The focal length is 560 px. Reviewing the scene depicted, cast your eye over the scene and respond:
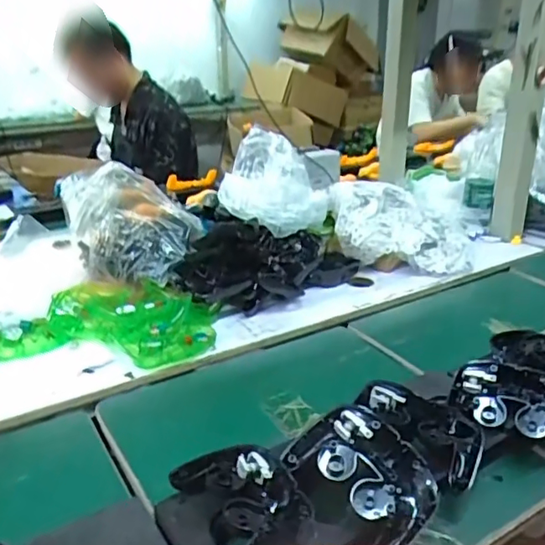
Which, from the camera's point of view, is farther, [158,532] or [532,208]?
[532,208]

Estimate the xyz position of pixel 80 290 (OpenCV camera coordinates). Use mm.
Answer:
(-312, 29, 919)

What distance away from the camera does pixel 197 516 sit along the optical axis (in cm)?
49.6

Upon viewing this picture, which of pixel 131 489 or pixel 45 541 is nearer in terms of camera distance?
pixel 45 541

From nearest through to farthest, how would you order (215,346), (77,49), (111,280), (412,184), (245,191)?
1. (215,346)
2. (111,280)
3. (245,191)
4. (412,184)
5. (77,49)

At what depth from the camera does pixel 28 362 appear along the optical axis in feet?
2.56

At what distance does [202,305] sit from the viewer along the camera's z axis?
898mm

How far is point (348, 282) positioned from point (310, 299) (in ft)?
0.38

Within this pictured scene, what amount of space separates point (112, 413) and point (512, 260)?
2.724 ft

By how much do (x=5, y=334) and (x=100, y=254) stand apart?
220mm

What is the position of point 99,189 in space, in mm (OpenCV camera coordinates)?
(-299, -144, 975)

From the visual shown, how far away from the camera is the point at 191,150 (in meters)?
1.81

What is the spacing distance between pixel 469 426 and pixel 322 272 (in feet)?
1.49

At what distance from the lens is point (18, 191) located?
186.1 centimetres

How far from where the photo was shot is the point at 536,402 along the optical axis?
0.64 m

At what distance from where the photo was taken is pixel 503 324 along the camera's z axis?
36.37 inches

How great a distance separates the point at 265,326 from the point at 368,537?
1.385 feet

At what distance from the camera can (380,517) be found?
49.6 cm

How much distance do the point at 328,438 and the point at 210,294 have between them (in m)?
0.39

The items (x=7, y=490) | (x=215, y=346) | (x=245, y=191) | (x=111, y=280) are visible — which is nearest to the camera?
(x=7, y=490)

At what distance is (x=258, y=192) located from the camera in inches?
45.03

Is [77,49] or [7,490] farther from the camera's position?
[77,49]

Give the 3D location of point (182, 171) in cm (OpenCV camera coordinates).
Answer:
(-29.1, -32.7, 182.4)
